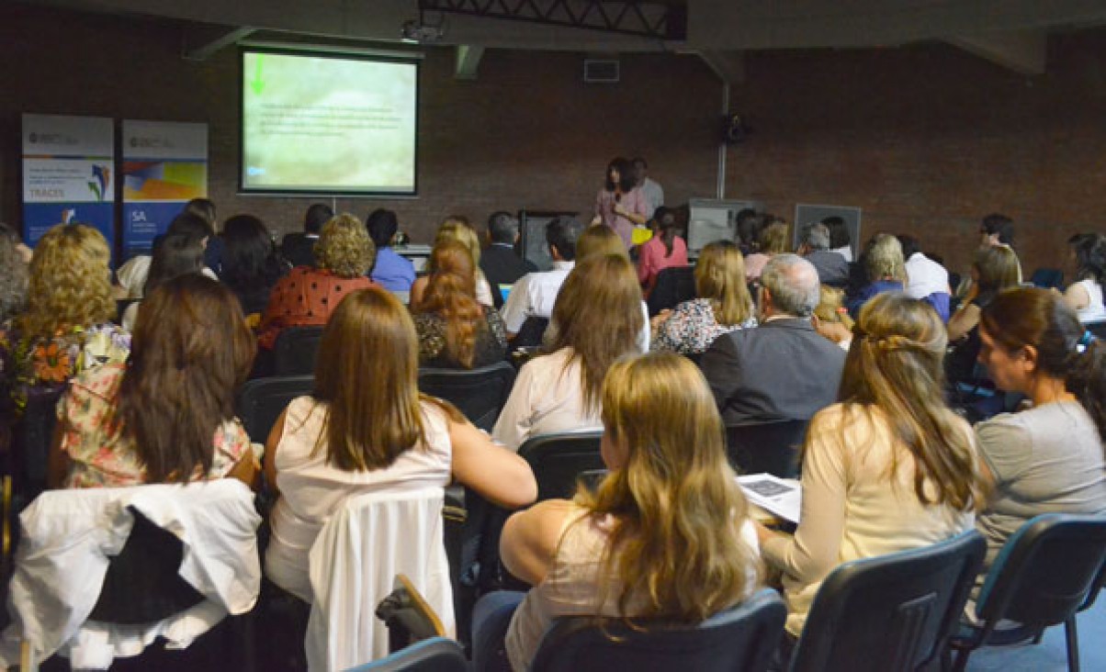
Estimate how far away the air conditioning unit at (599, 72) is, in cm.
1224.2
